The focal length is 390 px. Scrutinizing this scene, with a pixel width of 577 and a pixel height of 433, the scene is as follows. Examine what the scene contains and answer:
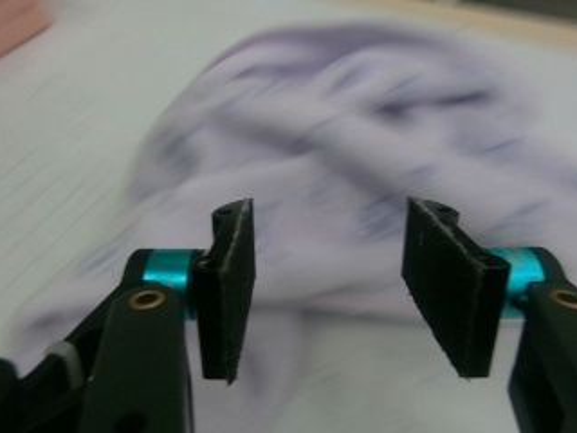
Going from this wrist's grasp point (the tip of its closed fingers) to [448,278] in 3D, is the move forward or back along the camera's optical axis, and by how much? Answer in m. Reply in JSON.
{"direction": "back", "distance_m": 0.031}

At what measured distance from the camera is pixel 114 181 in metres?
0.241

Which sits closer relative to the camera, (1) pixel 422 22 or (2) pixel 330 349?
(2) pixel 330 349

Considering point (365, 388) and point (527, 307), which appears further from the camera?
point (365, 388)

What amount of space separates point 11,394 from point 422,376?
15.1 centimetres

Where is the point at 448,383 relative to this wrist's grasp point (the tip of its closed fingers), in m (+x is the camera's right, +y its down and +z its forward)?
(0.056, 0.062, 0.047)

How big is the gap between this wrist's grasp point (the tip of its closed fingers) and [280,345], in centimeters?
8.1

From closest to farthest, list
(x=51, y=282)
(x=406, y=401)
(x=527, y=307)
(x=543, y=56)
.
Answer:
(x=527, y=307) < (x=406, y=401) < (x=51, y=282) < (x=543, y=56)

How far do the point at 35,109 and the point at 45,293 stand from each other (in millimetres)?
163

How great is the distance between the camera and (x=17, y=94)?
0.303 m

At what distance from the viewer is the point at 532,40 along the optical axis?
28.2 cm

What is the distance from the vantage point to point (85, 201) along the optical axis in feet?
0.765

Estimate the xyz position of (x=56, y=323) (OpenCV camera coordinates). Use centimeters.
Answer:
(-11.2, 5.2, 18.9)

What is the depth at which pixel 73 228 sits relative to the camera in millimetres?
223

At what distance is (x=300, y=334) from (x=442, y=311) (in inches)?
4.03

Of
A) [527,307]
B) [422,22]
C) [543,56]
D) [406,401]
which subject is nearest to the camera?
[527,307]

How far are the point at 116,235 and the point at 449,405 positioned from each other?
18.1cm

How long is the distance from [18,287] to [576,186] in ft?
0.984

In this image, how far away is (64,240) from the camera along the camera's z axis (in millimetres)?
218

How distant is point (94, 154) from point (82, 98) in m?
0.066

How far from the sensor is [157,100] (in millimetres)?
282

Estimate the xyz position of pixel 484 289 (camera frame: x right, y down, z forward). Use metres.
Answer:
(0.035, 0.013, 0.070)

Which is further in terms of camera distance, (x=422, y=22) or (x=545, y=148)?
(x=422, y=22)

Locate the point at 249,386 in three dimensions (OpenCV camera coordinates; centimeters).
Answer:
(-1.6, 7.2, 16.6)

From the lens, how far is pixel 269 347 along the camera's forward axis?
0.573ft

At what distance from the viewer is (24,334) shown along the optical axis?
18.8cm

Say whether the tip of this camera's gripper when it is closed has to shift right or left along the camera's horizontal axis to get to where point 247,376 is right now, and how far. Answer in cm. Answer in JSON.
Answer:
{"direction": "left", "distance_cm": 2.7}
